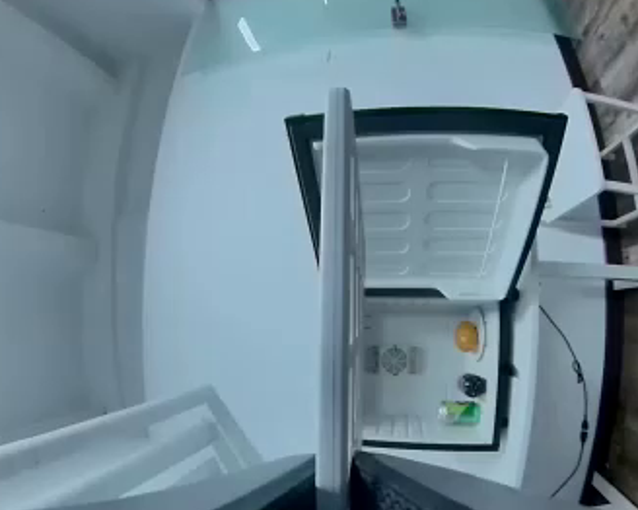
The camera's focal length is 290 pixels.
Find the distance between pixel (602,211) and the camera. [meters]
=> 0.939 m
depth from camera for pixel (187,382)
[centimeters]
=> 137.1 cm
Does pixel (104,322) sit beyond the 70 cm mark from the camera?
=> Yes
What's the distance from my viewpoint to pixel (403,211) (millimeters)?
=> 522 mm
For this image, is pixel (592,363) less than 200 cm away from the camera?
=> Yes
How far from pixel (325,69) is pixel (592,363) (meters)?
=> 1.859 m
